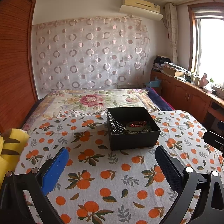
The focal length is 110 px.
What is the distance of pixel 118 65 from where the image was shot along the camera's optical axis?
1999mm

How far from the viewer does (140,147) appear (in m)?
0.27

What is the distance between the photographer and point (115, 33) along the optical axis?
1649mm

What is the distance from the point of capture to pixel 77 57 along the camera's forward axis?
5.795ft

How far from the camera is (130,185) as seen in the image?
182mm

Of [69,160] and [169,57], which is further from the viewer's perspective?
[169,57]

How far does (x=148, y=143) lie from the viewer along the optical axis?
0.27 meters

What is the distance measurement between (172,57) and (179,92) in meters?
0.83

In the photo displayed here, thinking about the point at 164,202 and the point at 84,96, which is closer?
the point at 164,202

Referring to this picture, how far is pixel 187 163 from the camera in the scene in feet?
0.69

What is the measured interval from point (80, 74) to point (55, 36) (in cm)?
95.9

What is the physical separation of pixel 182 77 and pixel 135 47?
106.7 centimetres

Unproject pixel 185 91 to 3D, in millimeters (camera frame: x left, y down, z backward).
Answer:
(-1086, -321, -1309)

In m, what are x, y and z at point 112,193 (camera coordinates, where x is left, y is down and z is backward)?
(0.000, 0.158, -0.167)

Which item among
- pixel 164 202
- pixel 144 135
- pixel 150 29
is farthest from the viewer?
pixel 150 29

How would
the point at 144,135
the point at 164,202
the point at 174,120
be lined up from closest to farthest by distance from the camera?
the point at 164,202, the point at 144,135, the point at 174,120

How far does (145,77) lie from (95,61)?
1094 mm

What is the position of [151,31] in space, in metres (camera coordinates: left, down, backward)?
(-0.811, -1.705, -1.689)

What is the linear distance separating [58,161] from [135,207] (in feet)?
0.56

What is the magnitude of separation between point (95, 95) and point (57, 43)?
1.40 meters

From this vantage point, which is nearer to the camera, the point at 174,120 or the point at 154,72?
the point at 174,120

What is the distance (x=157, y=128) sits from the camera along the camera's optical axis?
0.26 meters

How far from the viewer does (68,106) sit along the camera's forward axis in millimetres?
1052
